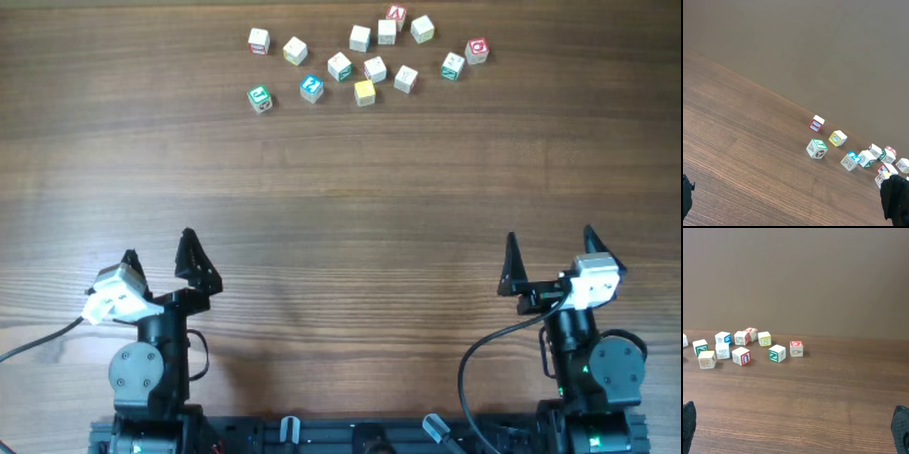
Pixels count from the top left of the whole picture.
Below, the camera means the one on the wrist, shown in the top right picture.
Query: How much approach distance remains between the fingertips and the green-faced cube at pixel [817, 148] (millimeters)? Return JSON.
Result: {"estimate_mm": 279}
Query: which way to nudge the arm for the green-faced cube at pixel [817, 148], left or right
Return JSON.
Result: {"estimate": "right"}
